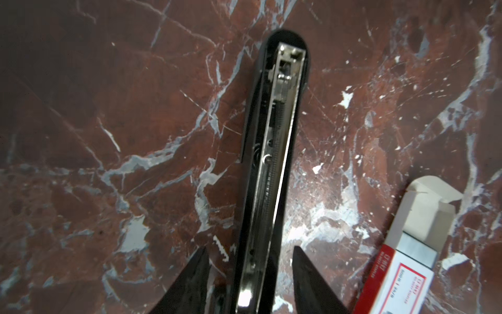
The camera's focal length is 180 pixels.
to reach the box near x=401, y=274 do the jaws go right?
Yes.
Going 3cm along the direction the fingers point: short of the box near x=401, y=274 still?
No.
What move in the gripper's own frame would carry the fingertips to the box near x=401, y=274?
Right 10.7cm, down 3.6cm, forward 1.3cm.
